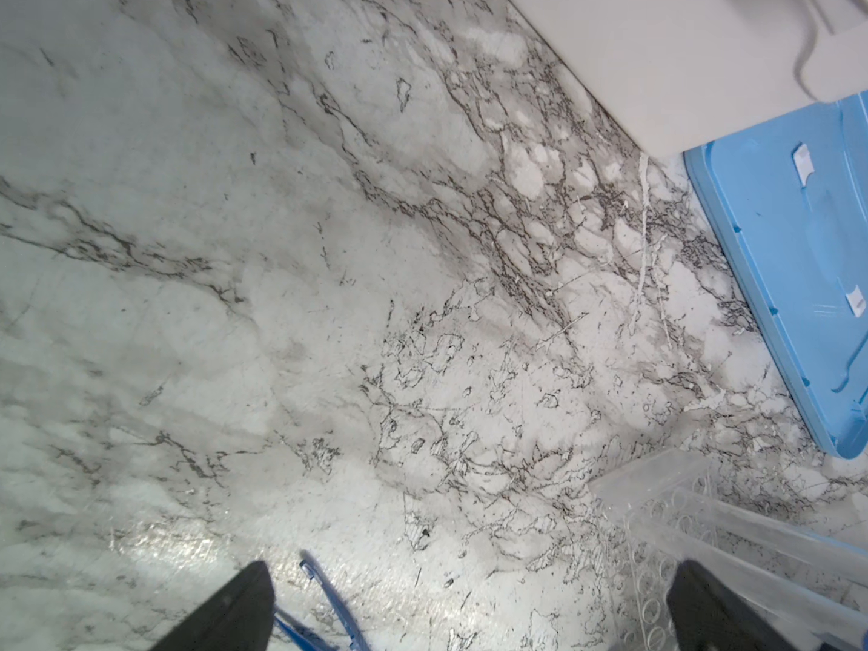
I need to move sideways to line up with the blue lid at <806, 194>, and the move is 0.298 meters to the right.
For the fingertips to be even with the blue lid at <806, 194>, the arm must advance 0.310 meters.
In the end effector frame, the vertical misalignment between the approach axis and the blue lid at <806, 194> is 0.046 meters up.
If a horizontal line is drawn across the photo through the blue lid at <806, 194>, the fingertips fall below it.
